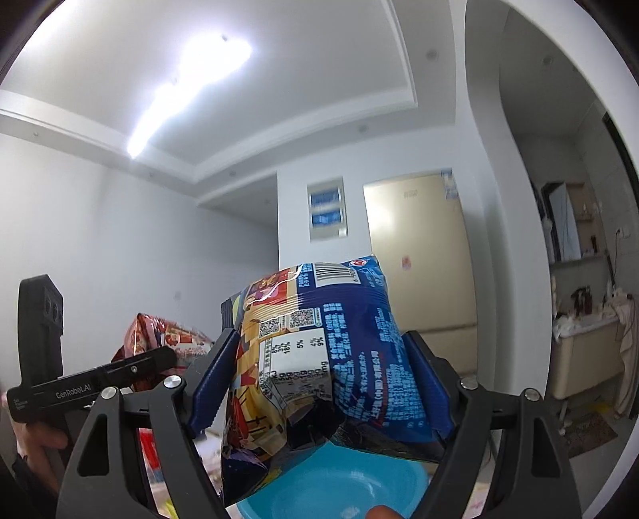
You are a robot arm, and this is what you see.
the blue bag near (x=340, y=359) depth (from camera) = 7.7 cm
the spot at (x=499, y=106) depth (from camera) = 98.0 cm
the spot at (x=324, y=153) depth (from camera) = 208.9 cm
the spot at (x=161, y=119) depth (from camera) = 134.1 cm
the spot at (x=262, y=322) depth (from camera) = 9.9 cm
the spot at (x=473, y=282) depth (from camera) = 104.3 cm
